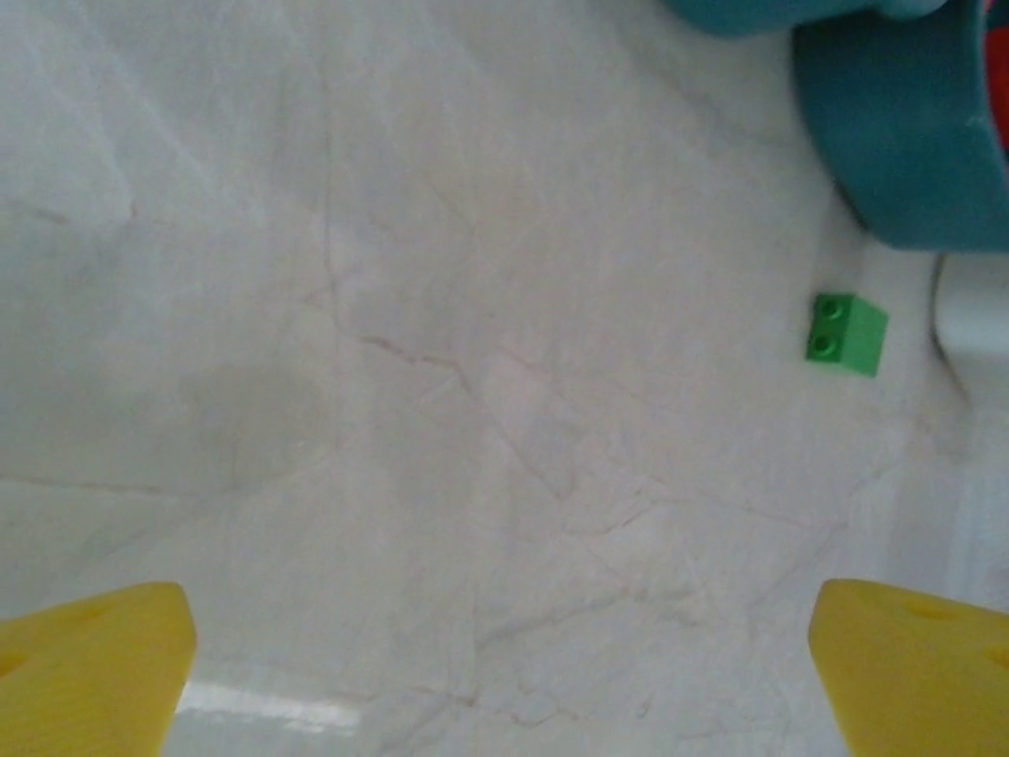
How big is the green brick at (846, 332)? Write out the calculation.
Actual size ≈ 3.1 cm
Endpoints: (840, 366), (854, 296)
Apparent size = √((854 − 840)² + (366 − 296)²) = 71 px
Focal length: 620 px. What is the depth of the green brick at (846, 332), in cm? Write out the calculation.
Depth = focal length × actual size / apparent size = 620 × 3.1 / 71 = 27.1 cm
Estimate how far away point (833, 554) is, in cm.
31.9
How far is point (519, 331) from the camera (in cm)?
18.0
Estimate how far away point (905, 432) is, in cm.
35.7
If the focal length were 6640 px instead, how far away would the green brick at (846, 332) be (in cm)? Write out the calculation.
Depth = focal length × actual size / apparent size = 6640 × 3.1 / 71 = 289.9 cm
